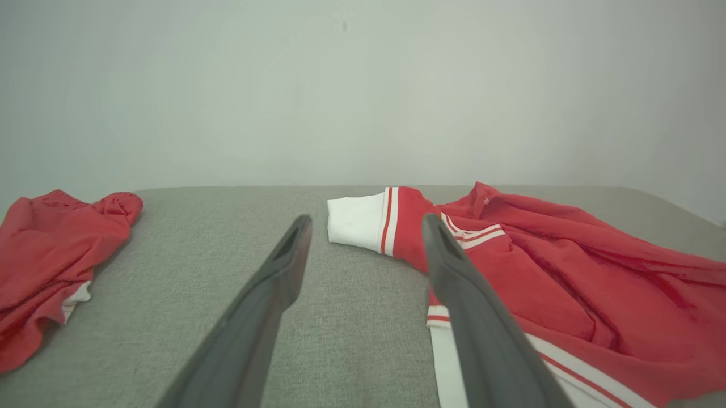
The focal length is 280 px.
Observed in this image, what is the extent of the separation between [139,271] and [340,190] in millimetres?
265

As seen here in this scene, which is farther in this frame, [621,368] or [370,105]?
[370,105]

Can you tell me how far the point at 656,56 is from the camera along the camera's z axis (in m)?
0.585

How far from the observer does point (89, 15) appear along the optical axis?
403 millimetres

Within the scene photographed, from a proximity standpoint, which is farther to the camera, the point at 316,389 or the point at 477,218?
the point at 477,218

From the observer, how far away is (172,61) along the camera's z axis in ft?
1.490

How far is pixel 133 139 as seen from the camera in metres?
0.495

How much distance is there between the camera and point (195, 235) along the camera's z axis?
0.297 m

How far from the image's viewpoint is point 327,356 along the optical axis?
19.1 centimetres

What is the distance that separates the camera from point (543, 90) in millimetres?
587

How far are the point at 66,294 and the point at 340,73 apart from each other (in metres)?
0.493

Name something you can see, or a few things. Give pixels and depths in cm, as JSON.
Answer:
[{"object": "shirt", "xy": [556, 271], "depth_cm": 25.2}]

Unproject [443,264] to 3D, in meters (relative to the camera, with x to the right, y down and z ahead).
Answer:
(0.023, 0.014, 0.079)

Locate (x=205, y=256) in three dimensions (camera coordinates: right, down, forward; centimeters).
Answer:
(-15.8, 4.1, 26.7)

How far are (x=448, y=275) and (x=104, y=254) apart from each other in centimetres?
31.8

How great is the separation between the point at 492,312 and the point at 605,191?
0.642 meters

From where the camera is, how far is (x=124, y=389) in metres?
0.162

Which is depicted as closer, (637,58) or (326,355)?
(326,355)
